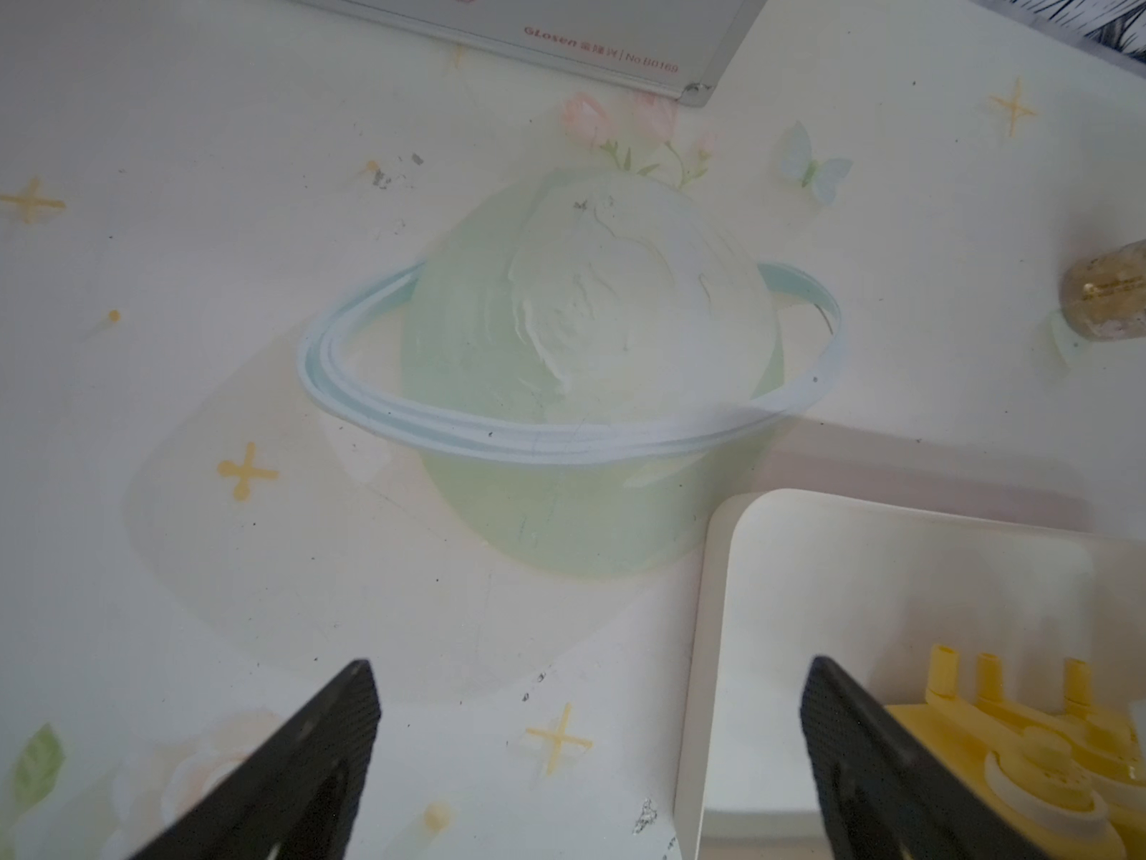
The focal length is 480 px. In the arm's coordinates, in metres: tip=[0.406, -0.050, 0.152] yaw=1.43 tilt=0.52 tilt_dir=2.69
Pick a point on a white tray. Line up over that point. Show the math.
White tray: at (856, 580)
Spot straight below the gripper: (547, 534)
Error right in the image ≈ 0.169 m
Error up in the image ≈ -0.031 m
Image right, in the arm's axes = (cos(yaw), sin(yaw)) = (cos(1.43), sin(1.43)) = (0.140, 0.990)
Image up, in the arm's axes = (-sin(yaw), cos(yaw)) = (-0.990, 0.140)
Move = error right × image right + error up × image up = 0.169 × (0.140, 0.990) + (-0.031) × (-0.990, 0.140) = (0.054, 0.163) m
New position = tip + move = (0.406, -0.050) + (0.054, 0.163) = (0.460, 0.113) m
Distance to move = √(0.054² + 0.163²) = 0.172 m
Lined up before the move (within 0.02 m)? 0.172 ≥ 0.02, so no
